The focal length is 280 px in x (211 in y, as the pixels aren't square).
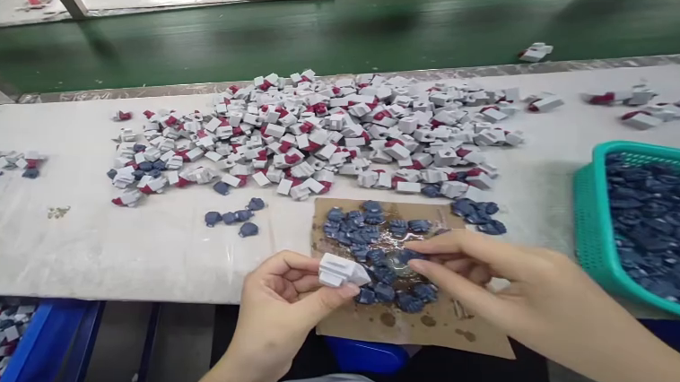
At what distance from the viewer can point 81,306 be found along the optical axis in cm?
40.9

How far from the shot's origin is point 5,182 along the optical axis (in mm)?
283

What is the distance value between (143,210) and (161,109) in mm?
221

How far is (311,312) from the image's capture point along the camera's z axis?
0.22 m

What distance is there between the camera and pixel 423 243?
0.25 m

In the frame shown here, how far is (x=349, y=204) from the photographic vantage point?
1.250 ft

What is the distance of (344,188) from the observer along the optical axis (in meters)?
0.39

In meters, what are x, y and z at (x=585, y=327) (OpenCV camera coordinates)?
(0.112, 0.087, 0.219)

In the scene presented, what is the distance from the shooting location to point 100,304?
1.474 feet

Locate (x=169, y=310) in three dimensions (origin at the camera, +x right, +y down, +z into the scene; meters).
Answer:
(-0.459, 0.447, 0.752)

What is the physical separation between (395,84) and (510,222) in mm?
270

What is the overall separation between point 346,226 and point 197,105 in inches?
12.71

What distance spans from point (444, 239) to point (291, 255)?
0.11 metres

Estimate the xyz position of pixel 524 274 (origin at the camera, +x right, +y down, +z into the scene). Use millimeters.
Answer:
(92, 58, 221)

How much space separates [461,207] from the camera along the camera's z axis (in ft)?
1.32

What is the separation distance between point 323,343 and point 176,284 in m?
0.31

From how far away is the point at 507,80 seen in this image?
1.737ft
